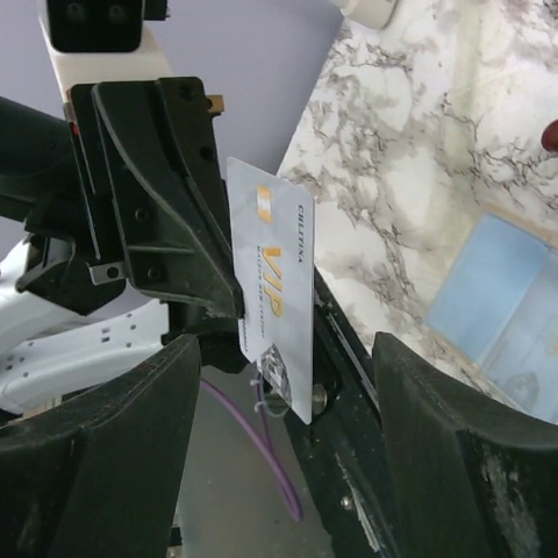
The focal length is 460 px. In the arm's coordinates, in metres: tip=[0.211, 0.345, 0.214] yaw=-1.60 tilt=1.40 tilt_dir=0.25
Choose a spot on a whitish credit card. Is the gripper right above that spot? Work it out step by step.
Whitish credit card: at (271, 209)
Going straight down, the gripper lands at: (298, 343)
Gap right in the image ≈ 0.014 m, ignoring height (the point only appears left of the landing spot because of the viewpoint)
Gap up in the image ≈ 0.037 m
Image right, in the arm's axes = (cos(yaw), sin(yaw)) = (cos(-1.60), sin(-1.60)) = (-0.029, -1.000)
Image up, in the arm's axes = (-sin(yaw), cos(yaw)) = (1.000, -0.029)
Move = gap right * image right + gap up * image up = 0.014 * (-0.029, -1.000) + 0.037 * (1.000, -0.029) = (0.037, -0.015) m
New position = tip + move = (0.211, 0.345) + (0.037, -0.015) = (0.248, 0.330) m
Length of the move = sqrt(0.037^2 + (-0.015)^2) = 0.040 m
Lined up (within 0.02 m)? 0.040 >= 0.02, so no
